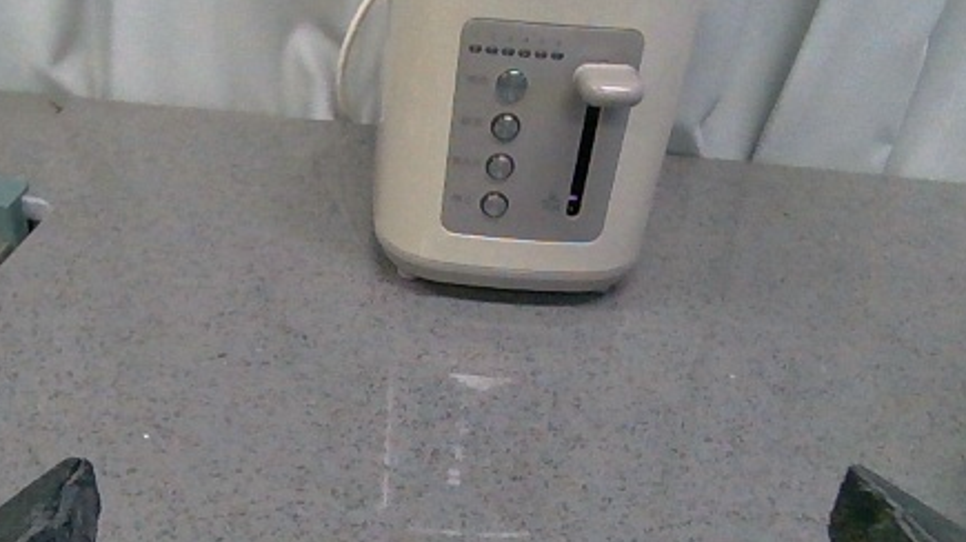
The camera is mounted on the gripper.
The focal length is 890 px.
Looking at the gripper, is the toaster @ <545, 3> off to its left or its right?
It's right for the toaster @ <545, 3>.
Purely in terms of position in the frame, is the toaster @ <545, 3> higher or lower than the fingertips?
In the frame, the toaster @ <545, 3> appears higher than the fingertips.
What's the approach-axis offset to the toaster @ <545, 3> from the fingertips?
About 13.2 in.
